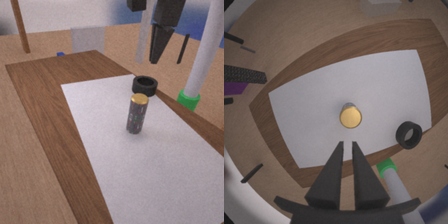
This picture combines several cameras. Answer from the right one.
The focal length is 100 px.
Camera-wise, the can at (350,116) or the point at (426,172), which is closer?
The closer one is the can at (350,116).

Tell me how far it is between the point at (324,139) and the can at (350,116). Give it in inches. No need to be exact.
Roughly 8 in.

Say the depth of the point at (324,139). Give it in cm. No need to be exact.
Roughly 39 cm.

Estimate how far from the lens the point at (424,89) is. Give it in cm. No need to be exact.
30 cm or so.

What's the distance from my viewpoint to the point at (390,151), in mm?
The point at (390,151) sits about 366 mm away.

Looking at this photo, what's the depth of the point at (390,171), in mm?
Looks like 334 mm.

